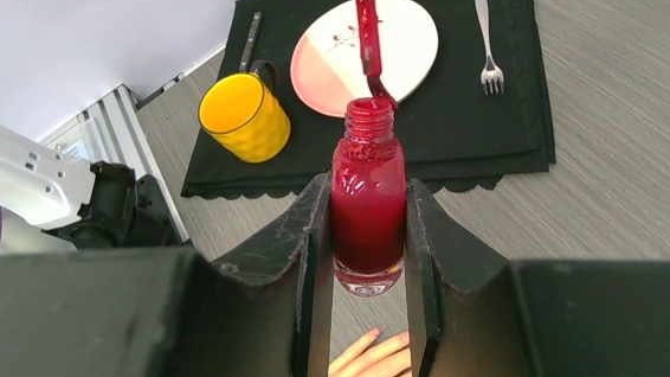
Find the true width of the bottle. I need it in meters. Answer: 0.019 m
